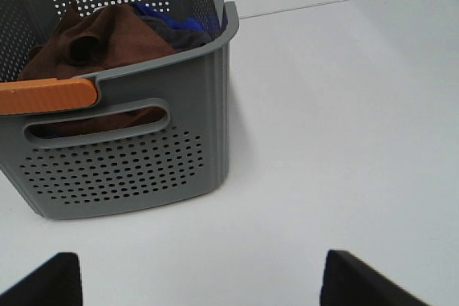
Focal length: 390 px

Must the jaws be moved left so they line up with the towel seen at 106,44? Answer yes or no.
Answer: yes
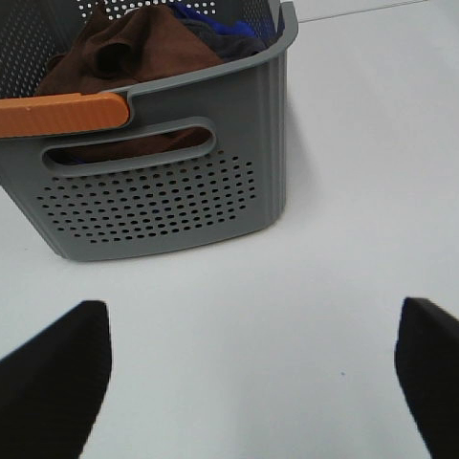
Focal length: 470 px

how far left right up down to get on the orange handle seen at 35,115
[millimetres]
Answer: 132 mm to the left, 22 mm up
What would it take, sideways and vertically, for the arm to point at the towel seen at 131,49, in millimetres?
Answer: 106 mm to the left, 55 mm up
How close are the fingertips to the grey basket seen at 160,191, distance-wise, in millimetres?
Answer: roughly 267 mm
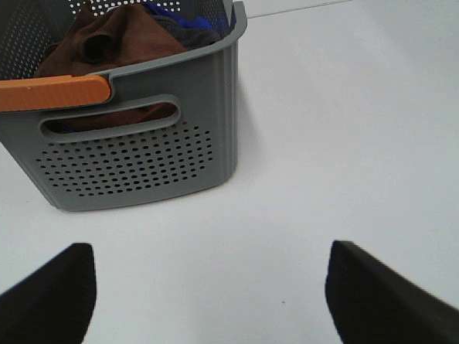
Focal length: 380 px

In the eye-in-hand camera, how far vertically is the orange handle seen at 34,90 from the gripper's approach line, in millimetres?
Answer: 24 mm up
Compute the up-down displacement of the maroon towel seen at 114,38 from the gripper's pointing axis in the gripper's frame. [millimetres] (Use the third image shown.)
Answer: 56 mm up
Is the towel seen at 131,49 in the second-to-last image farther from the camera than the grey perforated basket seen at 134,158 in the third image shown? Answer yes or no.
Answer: yes
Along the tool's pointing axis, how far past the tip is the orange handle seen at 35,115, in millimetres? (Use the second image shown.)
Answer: roughly 197 mm
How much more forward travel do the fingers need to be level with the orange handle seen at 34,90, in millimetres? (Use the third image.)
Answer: roughly 196 mm
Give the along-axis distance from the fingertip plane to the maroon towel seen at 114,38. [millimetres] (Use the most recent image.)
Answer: roughly 364 mm
